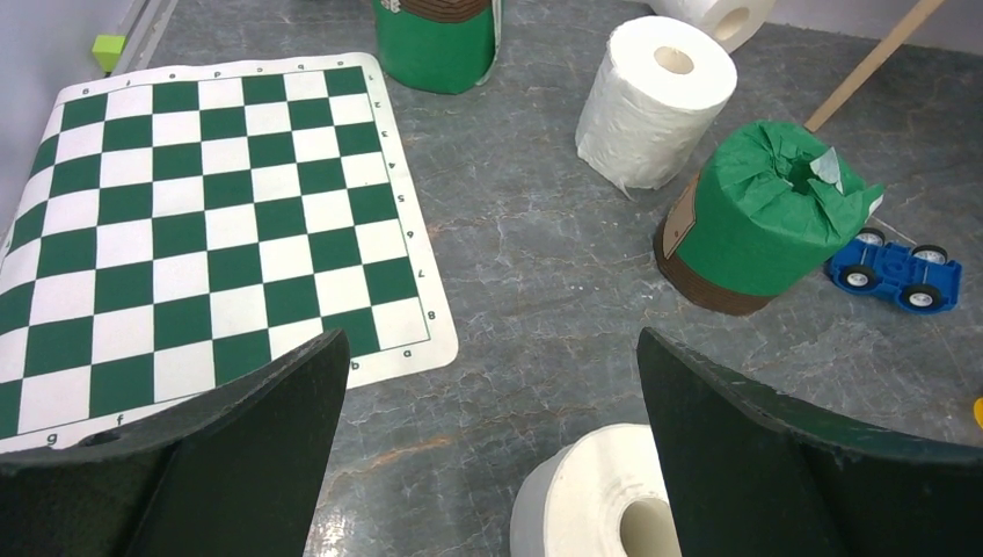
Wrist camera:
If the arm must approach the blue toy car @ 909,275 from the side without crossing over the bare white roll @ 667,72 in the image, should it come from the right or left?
right
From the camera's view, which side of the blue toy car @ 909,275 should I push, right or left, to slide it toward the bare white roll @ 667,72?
right
